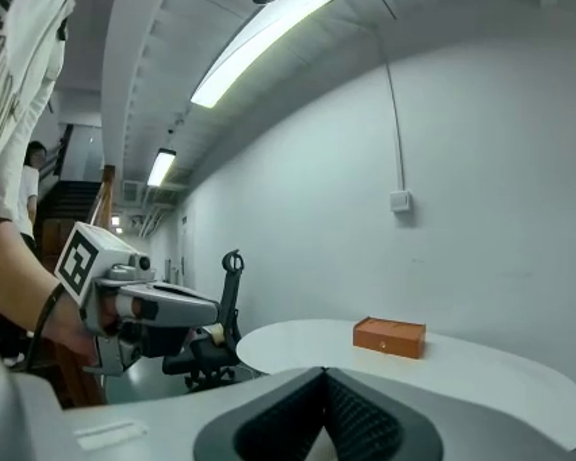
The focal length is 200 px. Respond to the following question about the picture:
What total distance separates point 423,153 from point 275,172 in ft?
3.566

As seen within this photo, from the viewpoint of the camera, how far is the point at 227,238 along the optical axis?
2203mm

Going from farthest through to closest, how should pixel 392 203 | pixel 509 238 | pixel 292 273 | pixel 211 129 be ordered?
pixel 211 129 > pixel 292 273 > pixel 392 203 > pixel 509 238

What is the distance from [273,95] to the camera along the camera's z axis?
177.2cm

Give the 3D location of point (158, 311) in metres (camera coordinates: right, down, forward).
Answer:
(-0.117, 0.066, 0.162)

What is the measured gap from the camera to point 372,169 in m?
0.981

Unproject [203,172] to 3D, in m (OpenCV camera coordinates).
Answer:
(-1.247, -0.872, 3.018)

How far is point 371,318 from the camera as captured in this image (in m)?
0.761

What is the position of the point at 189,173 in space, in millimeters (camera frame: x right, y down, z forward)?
(-1764, -1047, 3646)

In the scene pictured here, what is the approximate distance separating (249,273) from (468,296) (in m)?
1.637

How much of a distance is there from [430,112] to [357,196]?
1.787 feet

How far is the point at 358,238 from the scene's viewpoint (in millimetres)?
1005

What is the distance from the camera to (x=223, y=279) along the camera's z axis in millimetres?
2265

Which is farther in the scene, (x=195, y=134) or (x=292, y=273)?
(x=195, y=134)

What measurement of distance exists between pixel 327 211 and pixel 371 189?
0.291 metres

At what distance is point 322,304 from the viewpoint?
115.1 cm

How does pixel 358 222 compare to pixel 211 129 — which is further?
pixel 211 129

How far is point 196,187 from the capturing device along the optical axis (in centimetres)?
322.7

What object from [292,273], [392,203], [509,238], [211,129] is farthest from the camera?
[211,129]

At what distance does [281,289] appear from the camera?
1452 millimetres

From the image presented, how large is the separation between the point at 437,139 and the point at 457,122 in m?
0.122

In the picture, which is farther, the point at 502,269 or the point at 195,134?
the point at 195,134

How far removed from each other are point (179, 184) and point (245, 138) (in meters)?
2.170
